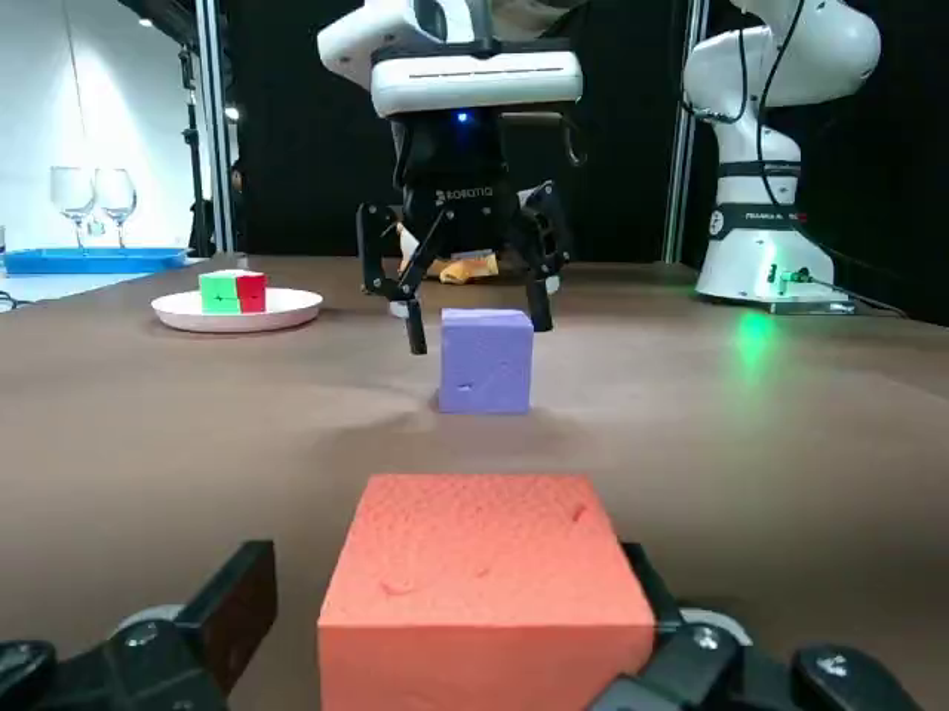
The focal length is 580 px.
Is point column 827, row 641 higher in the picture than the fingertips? no
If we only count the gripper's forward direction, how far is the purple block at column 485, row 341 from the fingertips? 22.2 cm
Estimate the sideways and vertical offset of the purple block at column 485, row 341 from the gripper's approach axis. 1.0 cm right, then 3.7 cm up
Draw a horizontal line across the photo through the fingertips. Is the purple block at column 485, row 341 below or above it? above
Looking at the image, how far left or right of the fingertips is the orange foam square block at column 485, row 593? 1.1 cm right
